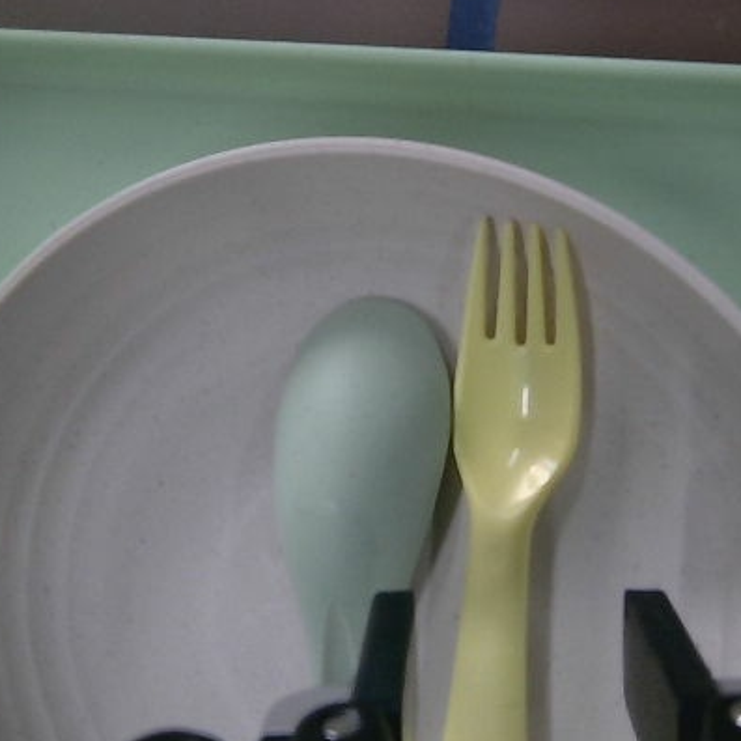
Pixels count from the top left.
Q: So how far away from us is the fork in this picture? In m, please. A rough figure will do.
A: 0.17 m
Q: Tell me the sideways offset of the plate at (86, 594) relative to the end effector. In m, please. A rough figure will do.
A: Left by 0.09 m
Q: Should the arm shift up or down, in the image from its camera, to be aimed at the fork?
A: Up
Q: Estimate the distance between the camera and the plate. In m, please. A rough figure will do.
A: 0.19 m
